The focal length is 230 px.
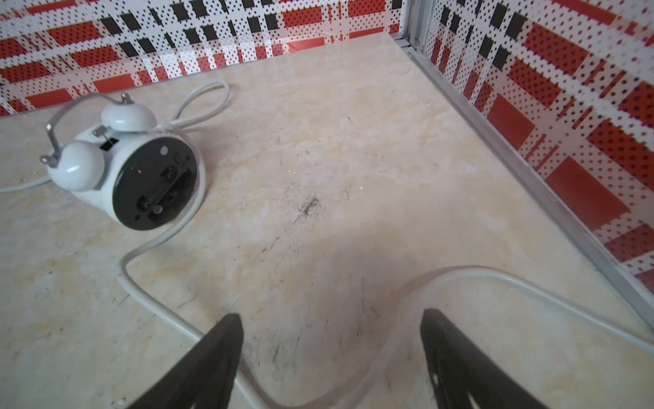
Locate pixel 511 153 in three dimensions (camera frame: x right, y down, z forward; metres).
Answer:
(0.230, -0.056, 0.289)

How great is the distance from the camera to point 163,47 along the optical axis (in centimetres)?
41.1

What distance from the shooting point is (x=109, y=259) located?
0.216 meters

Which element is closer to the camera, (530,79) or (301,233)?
(301,233)

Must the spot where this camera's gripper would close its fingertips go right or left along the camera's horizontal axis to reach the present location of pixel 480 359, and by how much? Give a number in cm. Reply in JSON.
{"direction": "right", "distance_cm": 4.5}

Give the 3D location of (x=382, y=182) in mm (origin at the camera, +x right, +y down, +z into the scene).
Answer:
(55, -18, 238)

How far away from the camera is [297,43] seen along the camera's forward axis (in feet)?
1.428

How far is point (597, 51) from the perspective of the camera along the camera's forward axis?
0.658ft

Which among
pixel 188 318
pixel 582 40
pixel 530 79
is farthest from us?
pixel 530 79

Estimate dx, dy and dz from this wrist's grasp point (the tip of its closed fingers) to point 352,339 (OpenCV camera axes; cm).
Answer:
(1.6, 4.2, 7.0)

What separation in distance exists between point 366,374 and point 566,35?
1.100ft

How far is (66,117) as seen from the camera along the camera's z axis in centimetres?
35.8

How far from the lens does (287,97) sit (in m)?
0.337

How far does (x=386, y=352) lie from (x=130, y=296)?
0.214 m

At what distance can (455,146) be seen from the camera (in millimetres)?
256

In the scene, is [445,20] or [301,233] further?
[445,20]

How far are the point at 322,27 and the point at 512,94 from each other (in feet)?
1.078

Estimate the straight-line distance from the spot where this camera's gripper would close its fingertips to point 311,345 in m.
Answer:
0.085

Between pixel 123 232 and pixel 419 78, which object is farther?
pixel 419 78

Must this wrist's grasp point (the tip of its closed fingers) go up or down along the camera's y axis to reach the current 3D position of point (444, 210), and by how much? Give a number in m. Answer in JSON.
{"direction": "up", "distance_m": 0.042}

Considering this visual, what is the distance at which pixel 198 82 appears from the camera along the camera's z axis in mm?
381

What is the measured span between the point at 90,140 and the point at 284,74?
0.269 m

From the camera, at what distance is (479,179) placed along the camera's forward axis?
0.229m

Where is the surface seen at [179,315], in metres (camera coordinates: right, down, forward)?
(-0.121, 0.086, 0.184)

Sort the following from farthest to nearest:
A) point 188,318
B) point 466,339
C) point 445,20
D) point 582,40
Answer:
1. point 445,20
2. point 582,40
3. point 188,318
4. point 466,339

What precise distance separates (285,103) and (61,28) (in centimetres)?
38.0

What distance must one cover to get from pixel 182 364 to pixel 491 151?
0.299m
